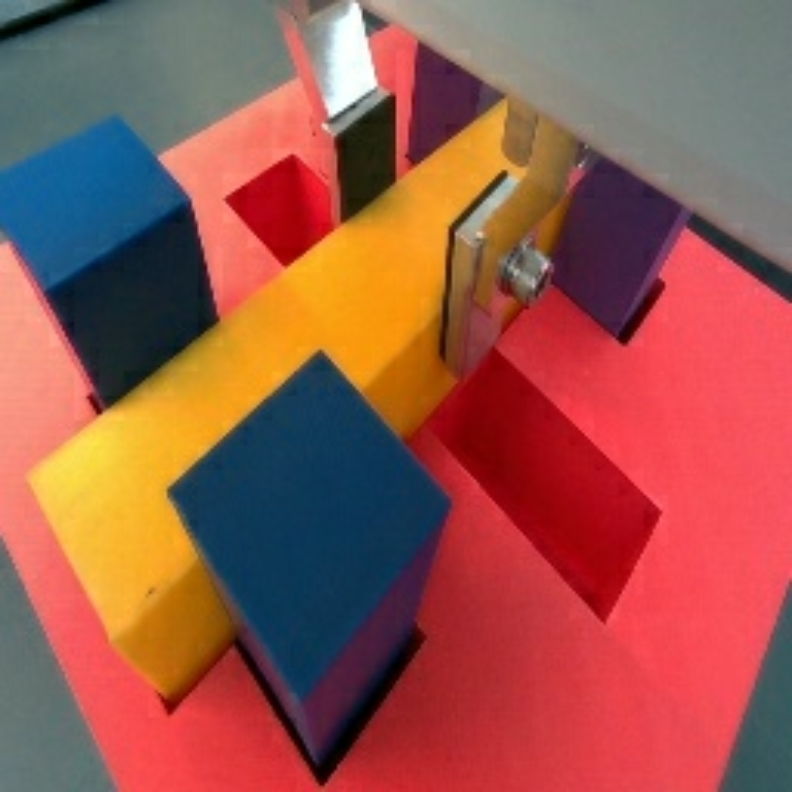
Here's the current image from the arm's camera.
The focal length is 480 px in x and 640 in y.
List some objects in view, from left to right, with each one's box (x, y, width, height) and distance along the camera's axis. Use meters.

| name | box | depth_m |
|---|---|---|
| blue block | [0, 118, 217, 287] | 0.089 |
| red board | [0, 87, 792, 705] | 0.112 |
| blue block | [170, 353, 279, 411] | 0.067 |
| purple block | [408, 46, 93, 118] | 0.172 |
| purple block | [554, 158, 136, 179] | 0.147 |

